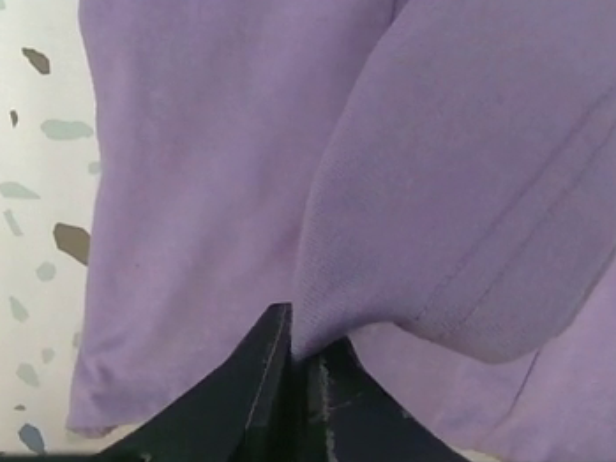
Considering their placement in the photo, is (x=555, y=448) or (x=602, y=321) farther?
(x=555, y=448)

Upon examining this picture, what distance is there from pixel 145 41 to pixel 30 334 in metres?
0.138

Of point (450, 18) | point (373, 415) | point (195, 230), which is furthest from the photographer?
point (195, 230)

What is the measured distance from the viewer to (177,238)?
0.749 feet

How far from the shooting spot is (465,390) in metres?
0.234

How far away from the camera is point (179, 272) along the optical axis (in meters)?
0.233

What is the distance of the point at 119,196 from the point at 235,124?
0.047 meters

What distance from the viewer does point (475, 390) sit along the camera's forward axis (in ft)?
0.767

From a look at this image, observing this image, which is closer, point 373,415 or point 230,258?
point 373,415

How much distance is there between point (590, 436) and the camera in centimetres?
23.9

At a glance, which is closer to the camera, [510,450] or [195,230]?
[195,230]

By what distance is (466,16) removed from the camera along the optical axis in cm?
16.9

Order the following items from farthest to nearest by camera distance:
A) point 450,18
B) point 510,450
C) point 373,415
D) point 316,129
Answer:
point 510,450, point 316,129, point 450,18, point 373,415

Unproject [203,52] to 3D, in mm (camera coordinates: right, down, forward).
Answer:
(-30, -52, 199)

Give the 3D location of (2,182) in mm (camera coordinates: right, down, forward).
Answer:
(-106, -17, 244)

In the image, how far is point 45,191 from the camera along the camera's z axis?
24.2 cm

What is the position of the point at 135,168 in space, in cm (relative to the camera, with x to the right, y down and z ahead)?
(-5.4, -2.0, 21.8)

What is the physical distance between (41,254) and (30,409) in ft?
0.269

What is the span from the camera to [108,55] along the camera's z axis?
0.671 feet

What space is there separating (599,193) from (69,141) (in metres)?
0.167

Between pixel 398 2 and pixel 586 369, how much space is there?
0.133m

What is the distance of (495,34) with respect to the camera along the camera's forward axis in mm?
171
